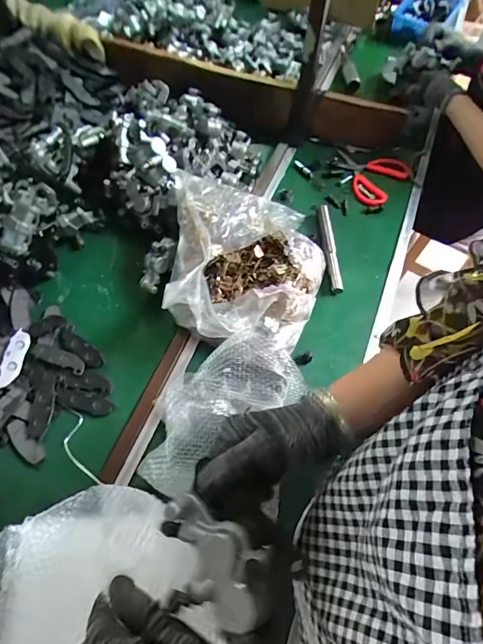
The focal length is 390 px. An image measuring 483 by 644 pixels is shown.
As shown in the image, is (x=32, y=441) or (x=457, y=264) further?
(x=457, y=264)

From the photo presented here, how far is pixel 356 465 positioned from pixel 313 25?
2.489ft

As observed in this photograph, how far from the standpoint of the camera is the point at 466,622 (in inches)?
6.32

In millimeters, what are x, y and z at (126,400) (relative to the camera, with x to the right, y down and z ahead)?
(-167, 113, 570)

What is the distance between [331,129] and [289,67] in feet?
1.074

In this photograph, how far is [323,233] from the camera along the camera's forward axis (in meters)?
0.720

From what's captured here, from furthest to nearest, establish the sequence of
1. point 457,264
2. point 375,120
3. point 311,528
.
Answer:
point 457,264
point 375,120
point 311,528

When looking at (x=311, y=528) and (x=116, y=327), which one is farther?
(x=116, y=327)

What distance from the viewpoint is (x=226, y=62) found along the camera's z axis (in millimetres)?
939

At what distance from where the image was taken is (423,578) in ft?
0.616

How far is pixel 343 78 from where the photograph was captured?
1001 millimetres

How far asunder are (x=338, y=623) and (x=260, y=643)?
0.054 meters

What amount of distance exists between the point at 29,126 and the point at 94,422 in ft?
2.136

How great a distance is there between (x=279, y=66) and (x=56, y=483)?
3.434 feet

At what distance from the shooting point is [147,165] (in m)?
0.647

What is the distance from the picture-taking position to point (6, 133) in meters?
0.802

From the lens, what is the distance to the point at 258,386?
50.8cm

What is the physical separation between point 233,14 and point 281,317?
101.1 cm

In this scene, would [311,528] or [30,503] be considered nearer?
[311,528]

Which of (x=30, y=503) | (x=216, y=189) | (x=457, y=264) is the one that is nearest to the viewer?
(x=30, y=503)

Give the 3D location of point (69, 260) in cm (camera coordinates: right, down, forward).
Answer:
(-33.1, -11.8, 75.8)

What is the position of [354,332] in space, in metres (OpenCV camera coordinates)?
(0.181, 0.016, 0.632)

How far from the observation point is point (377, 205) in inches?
29.20
